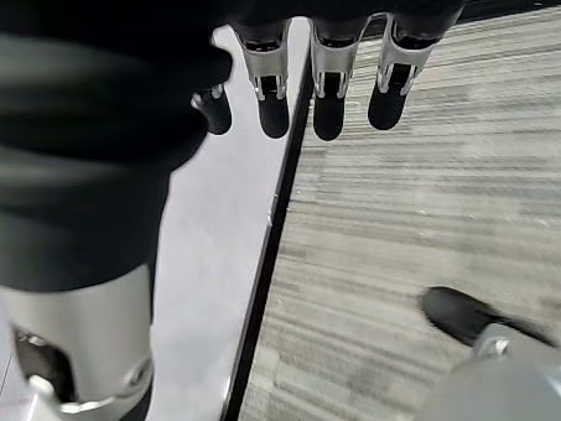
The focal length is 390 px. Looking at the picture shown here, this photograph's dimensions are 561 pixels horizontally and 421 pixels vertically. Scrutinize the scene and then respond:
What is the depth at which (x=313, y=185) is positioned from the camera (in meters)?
0.810

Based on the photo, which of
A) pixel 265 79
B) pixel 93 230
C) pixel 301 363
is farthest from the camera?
pixel 301 363

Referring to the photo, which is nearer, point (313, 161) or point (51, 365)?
point (51, 365)

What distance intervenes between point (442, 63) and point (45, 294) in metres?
0.777

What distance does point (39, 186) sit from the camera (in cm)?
5.4

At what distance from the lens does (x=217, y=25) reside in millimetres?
64

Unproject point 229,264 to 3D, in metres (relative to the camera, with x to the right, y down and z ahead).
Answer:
(-0.093, 0.099, 0.718)

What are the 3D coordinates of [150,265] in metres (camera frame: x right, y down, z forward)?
(-0.025, 0.011, 0.077)

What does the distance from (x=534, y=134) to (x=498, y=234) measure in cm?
16.6

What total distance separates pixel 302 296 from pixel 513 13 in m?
0.620

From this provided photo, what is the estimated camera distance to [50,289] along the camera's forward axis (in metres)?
0.064

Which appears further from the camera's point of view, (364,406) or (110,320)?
(364,406)

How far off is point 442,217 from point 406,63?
558 mm

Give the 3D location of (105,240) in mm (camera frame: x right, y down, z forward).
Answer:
(-28, 5, 64)

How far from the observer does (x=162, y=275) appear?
614 millimetres

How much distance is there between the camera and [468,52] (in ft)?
2.250

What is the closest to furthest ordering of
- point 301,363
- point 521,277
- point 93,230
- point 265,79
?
1. point 93,230
2. point 265,79
3. point 521,277
4. point 301,363

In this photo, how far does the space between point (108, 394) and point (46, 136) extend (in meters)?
0.055

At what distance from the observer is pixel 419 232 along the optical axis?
25.98 inches

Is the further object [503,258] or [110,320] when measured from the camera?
[503,258]

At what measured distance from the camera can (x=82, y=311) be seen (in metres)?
0.069

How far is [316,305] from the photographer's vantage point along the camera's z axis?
740 mm

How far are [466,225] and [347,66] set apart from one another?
544mm
